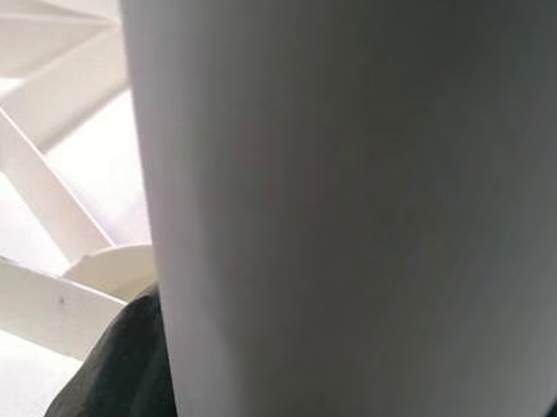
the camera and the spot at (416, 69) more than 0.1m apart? Nope.
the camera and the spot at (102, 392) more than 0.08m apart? Nope.
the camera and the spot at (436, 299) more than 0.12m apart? Nope.
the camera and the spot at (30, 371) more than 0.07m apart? Yep.
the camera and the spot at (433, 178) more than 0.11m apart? Nope.
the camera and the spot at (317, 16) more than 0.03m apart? Yep.
